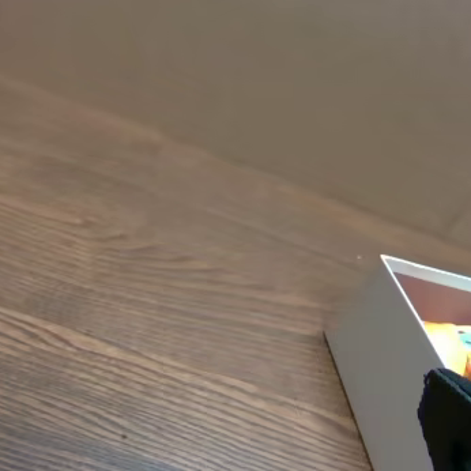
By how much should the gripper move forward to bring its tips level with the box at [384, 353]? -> The box is 16.7 centimetres ahead.
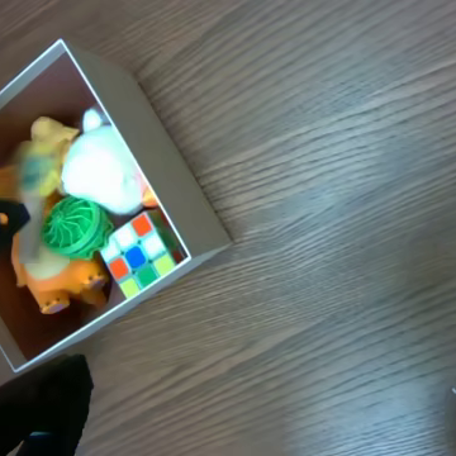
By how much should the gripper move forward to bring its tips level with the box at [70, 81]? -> The box is 28.9 centimetres ahead.
